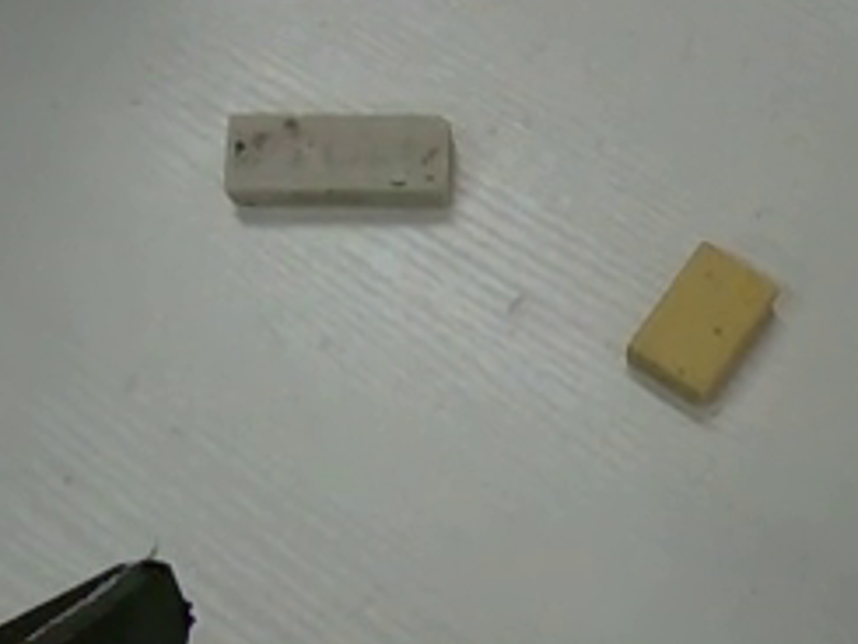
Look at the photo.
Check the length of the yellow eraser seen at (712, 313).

It's 1.4 inches long.

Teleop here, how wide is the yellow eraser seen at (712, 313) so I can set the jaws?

roughly 0.9 inches

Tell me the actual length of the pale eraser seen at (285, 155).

It measures roughly 2.1 inches.

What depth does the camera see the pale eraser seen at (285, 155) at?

Approximately 13.0 inches.

